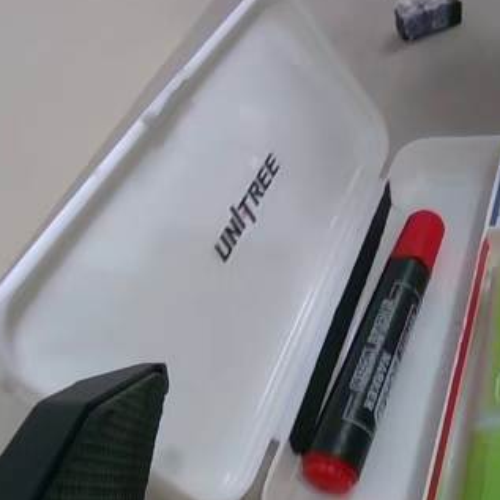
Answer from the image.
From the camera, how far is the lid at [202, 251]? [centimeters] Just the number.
19.1
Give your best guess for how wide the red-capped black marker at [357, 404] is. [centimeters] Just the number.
1.8
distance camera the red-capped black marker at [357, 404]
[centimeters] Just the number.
21.3
